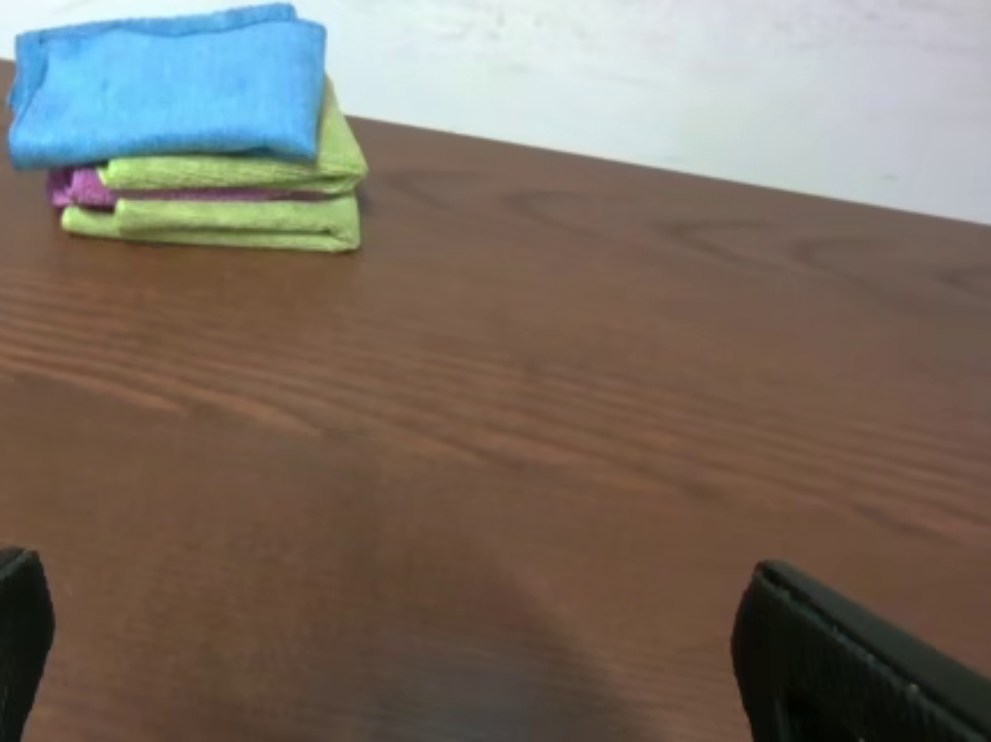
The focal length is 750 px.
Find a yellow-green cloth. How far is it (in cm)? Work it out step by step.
Position in the image: (277, 224)
Edge pixels: (63, 222), (358, 222)
Apparent size = 358 - 63 = 295 px
Actual size ≈ 16.3 cm
Depth = focal length · actual size / apparent size = 750 · 16.3 / 295 = 41.4 cm
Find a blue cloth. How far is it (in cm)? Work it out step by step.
Position in the image: (190, 84)
Edge pixels: (12, 91), (323, 80)
Apparent size = √((323 - 12)² + (91 - 80)²) = 311 px
Actual size ≈ 17.1 cm
Depth = focal length · actual size / apparent size = 750 · 17.1 / 311 = 41.2 cm
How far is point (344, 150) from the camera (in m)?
0.43
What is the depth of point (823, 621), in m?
0.08
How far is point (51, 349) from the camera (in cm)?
35.1
